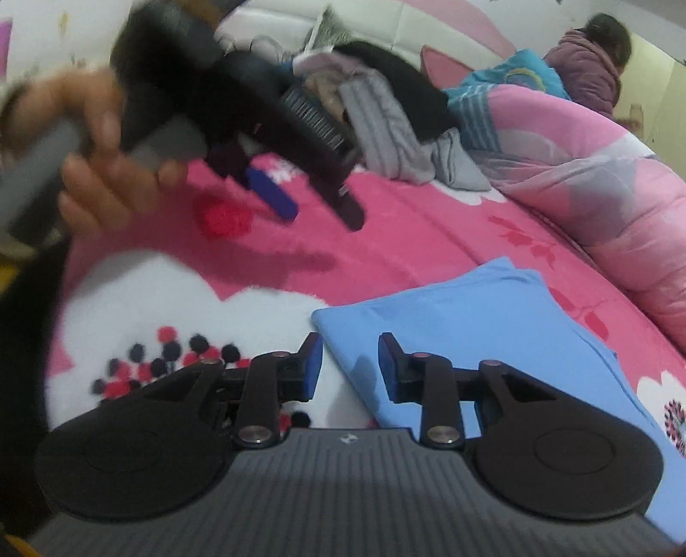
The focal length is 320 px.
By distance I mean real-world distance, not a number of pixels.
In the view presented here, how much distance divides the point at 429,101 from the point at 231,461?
0.55 metres

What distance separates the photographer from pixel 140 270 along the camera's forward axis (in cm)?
17.7

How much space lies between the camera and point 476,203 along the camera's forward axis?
0.50 meters

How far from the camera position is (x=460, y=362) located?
0.21 m

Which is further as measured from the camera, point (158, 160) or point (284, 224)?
point (284, 224)

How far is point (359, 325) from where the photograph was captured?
0.671ft

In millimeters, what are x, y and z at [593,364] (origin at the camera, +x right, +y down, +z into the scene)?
(258, 104, 253)

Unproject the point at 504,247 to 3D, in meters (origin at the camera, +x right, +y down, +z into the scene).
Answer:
(0.215, -0.026, 0.405)

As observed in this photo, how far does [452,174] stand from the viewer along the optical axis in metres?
0.50

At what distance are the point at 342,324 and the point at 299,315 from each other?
0.093 ft

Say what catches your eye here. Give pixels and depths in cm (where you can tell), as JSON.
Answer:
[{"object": "blue garment", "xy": [485, 326], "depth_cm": 24.7}, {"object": "person", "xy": [596, 69]}]

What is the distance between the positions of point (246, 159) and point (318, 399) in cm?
16.2

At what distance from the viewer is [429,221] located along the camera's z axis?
0.38 metres

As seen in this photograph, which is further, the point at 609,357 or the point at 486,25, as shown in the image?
the point at 486,25

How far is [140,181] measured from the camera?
12.4cm

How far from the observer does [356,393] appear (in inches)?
6.73

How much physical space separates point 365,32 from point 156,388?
1214 mm

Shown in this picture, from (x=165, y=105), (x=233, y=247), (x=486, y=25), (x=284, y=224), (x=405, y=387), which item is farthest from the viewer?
(x=486, y=25)
